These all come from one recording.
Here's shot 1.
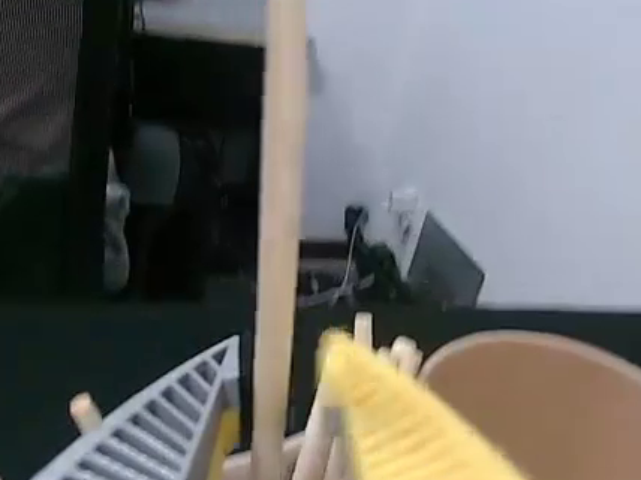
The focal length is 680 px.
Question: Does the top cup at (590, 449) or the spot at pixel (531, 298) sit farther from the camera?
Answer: the spot at pixel (531, 298)

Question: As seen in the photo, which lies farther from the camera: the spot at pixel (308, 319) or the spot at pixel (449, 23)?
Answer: the spot at pixel (449, 23)

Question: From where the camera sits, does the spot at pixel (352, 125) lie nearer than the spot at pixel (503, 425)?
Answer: no

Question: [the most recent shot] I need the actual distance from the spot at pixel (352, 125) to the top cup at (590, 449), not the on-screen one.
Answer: ~140.5 centimeters

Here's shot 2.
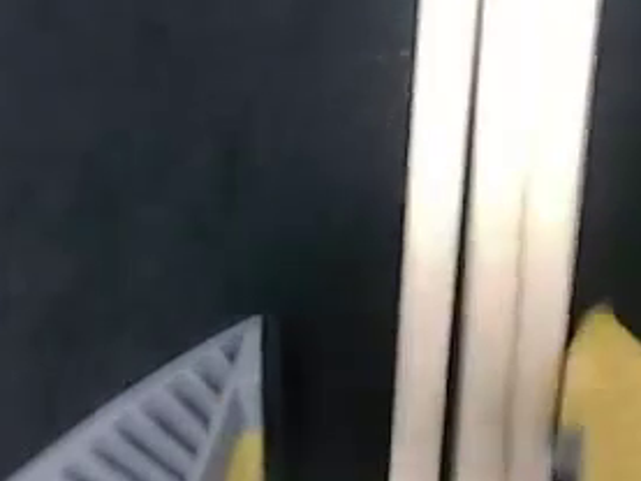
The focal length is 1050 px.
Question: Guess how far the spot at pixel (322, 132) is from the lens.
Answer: ~12.7 centimeters

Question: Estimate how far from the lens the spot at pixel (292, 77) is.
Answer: ~12.5 centimeters

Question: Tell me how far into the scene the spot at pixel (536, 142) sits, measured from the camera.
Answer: ~12.4 centimeters

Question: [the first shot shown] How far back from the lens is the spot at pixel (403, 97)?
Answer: ~146.7 centimeters

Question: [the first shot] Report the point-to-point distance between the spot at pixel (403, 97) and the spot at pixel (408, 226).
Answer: ~27.7 centimeters

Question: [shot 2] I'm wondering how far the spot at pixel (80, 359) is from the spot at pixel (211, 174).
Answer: ~3.1 centimeters

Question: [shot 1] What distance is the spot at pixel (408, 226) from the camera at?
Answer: ~146.6 centimeters

